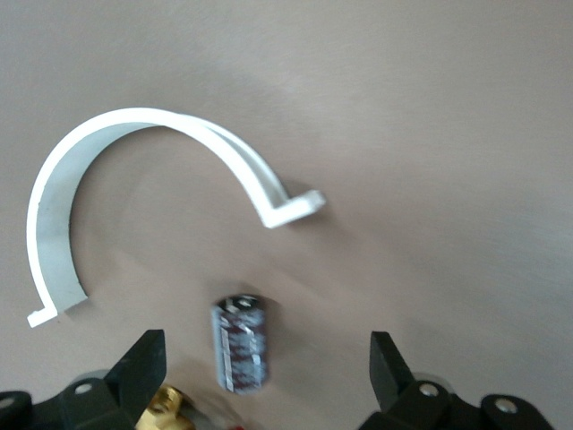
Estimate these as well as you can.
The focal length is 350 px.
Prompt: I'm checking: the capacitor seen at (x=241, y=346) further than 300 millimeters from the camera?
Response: No

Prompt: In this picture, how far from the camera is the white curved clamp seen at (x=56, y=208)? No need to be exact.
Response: 213 millimeters

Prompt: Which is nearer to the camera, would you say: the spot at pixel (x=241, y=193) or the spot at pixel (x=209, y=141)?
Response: The spot at pixel (x=209, y=141)

